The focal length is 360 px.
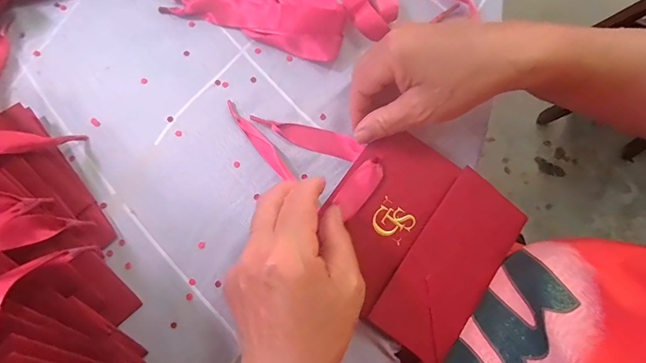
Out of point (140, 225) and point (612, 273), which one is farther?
point (140, 225)

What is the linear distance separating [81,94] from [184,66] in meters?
0.093

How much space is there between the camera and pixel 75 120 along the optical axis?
309 mm

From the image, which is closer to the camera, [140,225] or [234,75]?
[140,225]

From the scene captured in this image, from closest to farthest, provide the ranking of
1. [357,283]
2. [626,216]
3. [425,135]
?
[357,283] < [425,135] < [626,216]

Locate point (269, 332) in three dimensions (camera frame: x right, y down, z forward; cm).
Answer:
(-2.8, 8.0, 19.0)

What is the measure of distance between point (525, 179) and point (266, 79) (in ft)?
3.864

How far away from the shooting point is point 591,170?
1.213 m

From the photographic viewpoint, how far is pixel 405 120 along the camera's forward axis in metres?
0.261

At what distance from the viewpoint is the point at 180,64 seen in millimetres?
322

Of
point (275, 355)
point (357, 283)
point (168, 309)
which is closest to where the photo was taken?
point (275, 355)

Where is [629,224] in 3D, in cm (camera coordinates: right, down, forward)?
(99.2, 14.0, 119.9)

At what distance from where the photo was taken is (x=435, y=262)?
0.276 m

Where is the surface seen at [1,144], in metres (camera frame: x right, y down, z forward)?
(-0.231, -0.026, 0.253)

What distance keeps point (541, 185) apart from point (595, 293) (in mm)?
1166

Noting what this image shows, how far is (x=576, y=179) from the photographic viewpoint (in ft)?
4.023

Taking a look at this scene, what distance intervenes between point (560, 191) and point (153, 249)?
1.324 meters

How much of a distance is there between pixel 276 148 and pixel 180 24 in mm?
151

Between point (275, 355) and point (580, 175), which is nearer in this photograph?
point (275, 355)

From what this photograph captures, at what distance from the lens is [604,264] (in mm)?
241

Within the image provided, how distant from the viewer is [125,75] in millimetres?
319

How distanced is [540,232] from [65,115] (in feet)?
4.362

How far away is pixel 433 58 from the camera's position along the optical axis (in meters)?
0.235
